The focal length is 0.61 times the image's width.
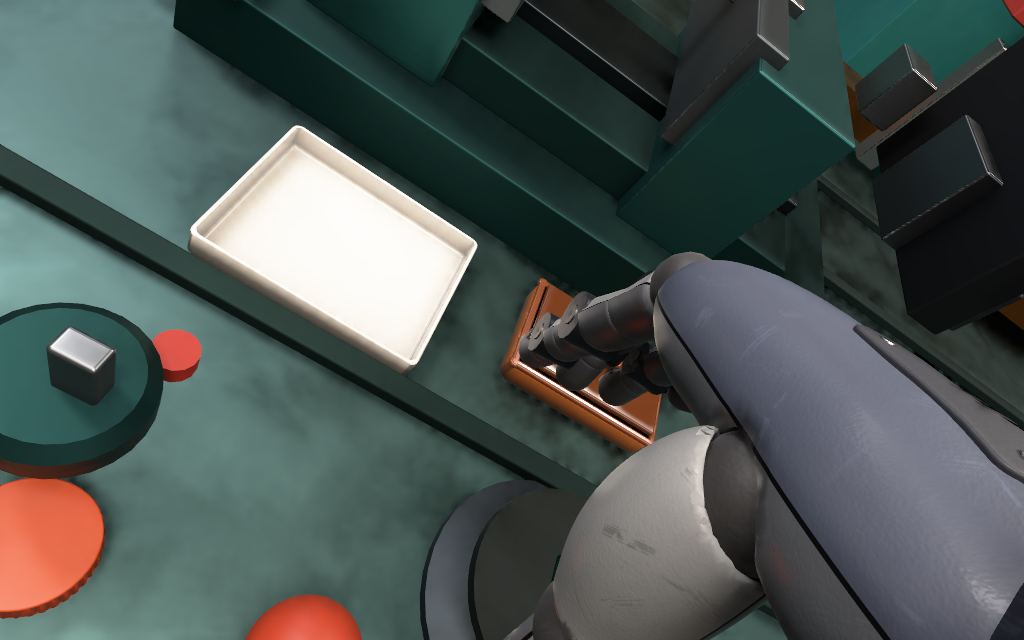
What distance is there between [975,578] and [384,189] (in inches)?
17.98

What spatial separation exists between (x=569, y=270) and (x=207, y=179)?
28.4 cm

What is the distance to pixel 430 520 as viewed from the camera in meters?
0.39

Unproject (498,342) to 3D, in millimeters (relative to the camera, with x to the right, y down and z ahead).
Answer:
(-10, 17, 482)

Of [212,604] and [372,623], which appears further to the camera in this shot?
[372,623]

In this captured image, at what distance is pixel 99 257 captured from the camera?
1.198 ft

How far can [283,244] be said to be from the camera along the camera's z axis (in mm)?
427

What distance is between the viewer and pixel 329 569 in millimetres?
345

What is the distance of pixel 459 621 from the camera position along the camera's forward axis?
0.35 m

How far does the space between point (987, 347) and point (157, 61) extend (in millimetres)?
1116

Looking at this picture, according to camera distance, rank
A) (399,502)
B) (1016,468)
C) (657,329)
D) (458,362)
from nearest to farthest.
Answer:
(1016,468)
(657,329)
(399,502)
(458,362)

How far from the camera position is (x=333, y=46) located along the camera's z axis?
462 mm

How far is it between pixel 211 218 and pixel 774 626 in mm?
498

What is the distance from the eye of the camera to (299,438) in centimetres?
37.1

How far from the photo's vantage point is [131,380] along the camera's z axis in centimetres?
24.7

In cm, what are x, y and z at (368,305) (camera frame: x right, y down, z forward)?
(-10.0, -1.0, 43.7)

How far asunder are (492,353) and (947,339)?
758 mm

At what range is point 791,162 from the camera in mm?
457

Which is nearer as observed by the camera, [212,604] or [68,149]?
[212,604]

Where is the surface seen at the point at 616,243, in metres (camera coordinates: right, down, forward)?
(0.086, -0.063, 0.516)

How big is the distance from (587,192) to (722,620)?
18.18 inches

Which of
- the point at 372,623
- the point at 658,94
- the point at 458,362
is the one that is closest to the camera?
the point at 372,623

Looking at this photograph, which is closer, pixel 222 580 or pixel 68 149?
pixel 222 580
